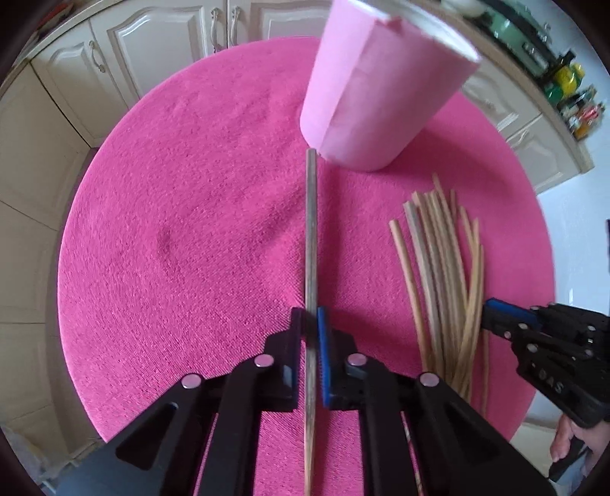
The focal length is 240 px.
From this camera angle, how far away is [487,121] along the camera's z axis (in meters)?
0.202

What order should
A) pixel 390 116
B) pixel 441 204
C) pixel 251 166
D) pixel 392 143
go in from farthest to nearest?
1. pixel 441 204
2. pixel 251 166
3. pixel 392 143
4. pixel 390 116

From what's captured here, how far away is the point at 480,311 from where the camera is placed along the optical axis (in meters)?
0.128

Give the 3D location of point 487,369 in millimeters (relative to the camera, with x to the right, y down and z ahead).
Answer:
(142, 90, 128)

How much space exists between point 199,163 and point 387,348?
154 millimetres

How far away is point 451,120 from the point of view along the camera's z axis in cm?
17.8

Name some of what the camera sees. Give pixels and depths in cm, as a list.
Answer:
- pink cloth (190, 228): 11.4 cm
- pink cup (381, 88): 7.0 cm

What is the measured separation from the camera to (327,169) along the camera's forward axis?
135mm

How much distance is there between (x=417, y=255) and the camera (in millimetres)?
132

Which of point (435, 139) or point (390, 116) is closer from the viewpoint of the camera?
point (390, 116)

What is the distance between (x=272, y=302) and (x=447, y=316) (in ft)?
0.354

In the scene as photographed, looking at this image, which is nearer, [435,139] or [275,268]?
[275,268]

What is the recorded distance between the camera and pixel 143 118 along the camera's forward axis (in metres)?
0.120

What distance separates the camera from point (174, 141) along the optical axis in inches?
4.78

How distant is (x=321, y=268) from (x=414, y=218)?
68 millimetres

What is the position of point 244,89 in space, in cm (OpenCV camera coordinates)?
(-4.6, -12.4, 13.9)

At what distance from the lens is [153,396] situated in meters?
0.091

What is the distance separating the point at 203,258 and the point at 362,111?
104mm
